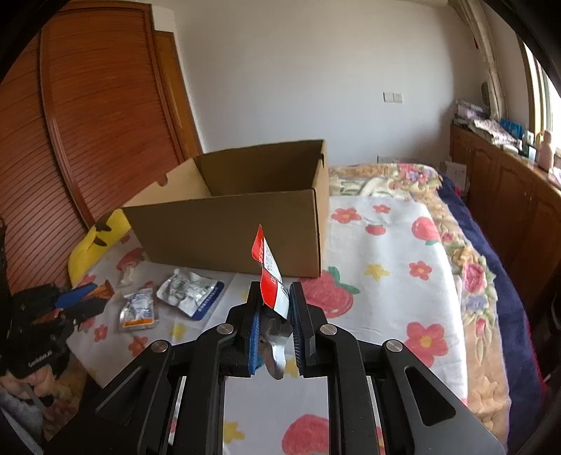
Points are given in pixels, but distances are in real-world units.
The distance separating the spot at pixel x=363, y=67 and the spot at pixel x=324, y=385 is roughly 202.1 cm.
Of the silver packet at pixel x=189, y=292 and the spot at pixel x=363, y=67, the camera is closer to the silver packet at pixel x=189, y=292.
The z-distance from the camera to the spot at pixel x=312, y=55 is 135.4 cm.
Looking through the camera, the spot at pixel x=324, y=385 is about 15.4 cm away.
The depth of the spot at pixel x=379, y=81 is 133.0 cm.
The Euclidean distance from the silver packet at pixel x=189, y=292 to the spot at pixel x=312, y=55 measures 196.9 cm.
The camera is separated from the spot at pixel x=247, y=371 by 6.5 cm.
